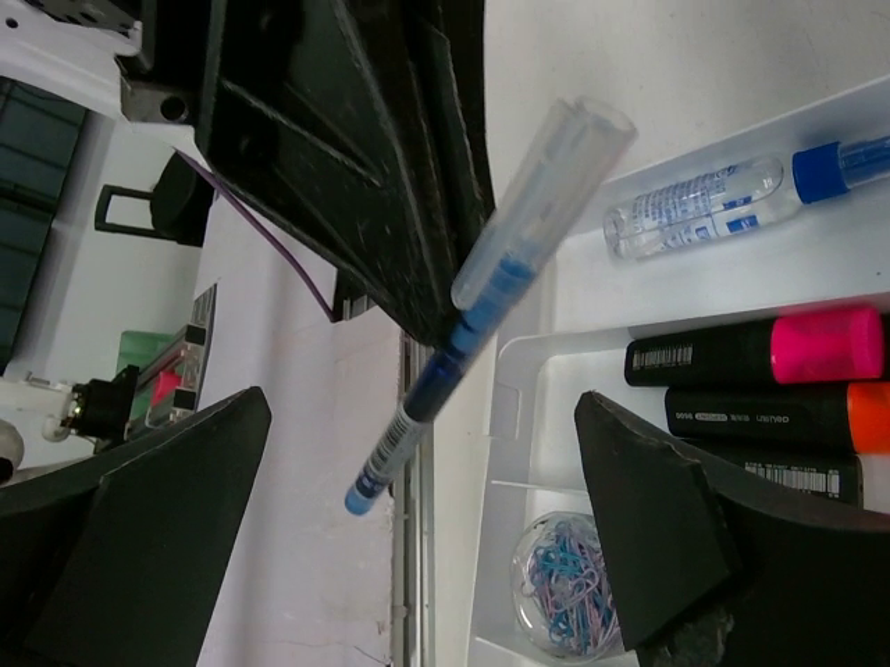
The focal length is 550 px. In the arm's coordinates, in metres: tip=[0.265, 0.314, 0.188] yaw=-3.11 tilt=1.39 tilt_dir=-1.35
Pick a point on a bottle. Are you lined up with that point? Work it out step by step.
Bottle: pixel (755, 193)
Spot straight below the gripper: (688, 479)
Gap right in the image ≈ 0.065 m
Gap up in the image ≈ 0.113 m
Image right, in the arm's axes = (cos(yaw), sin(yaw)) = (cos(-3.11), sin(-3.11)) = (-1.000, -0.032)
Image up, in the arm's axes = (-sin(yaw), cos(yaw)) = (0.032, -1.000)
Move = gap right · image right + gap up · image up = 0.065 · (-1.000, -0.032) + 0.113 · (0.032, -1.000) = (-0.061, -0.115) m
Target = tip + move = (0.265, 0.314) + (-0.061, -0.115) = (0.204, 0.199) m
Distance to move = √((-0.061)² + (-0.115)²) = 0.130 m
Lined up (within 0.02 m)? 0.130 ≥ 0.02, so no
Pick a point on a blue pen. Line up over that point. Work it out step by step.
Blue pen: pixel (581, 138)
Spot straight below the gripper: (688, 479)
Gap right in the image ≈ 0.076 m, ignoring height (the point only appears left of the landing spot because of the viewpoint)
Gap up in the image ≈ 0.018 m
Image right, in the arm's axes = (cos(yaw), sin(yaw)) = (cos(-3.11), sin(-3.11)) = (-1.000, -0.032)
Image up, in the arm's axes = (-sin(yaw), cos(yaw)) = (0.032, -1.000)
Move = gap right · image right + gap up · image up = 0.076 · (-1.000, -0.032) + 0.018 · (0.032, -1.000) = (-0.075, -0.020) m
Target = tip + move = (0.265, 0.314) + (-0.075, -0.020) = (0.190, 0.294) m
Distance to move = √((-0.075)² + (-0.020)²) = 0.078 m
Lined up to begin with (within 0.02 m)? 0.078 ≥ 0.02, so no
